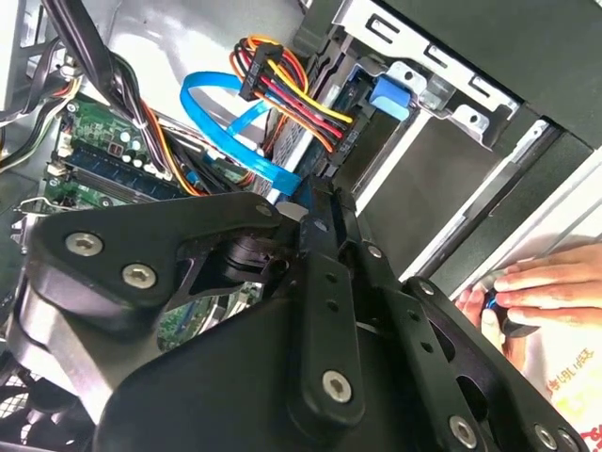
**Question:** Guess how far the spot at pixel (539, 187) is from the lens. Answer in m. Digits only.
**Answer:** 0.16

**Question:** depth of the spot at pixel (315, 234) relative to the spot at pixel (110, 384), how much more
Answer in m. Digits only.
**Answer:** 0.05

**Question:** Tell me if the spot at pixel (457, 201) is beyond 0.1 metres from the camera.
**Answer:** yes

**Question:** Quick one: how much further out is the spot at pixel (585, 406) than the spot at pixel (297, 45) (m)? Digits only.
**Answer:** 0.40

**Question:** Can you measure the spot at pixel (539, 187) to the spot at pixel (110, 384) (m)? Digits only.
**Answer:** 0.17

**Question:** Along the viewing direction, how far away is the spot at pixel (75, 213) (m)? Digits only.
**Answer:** 0.07

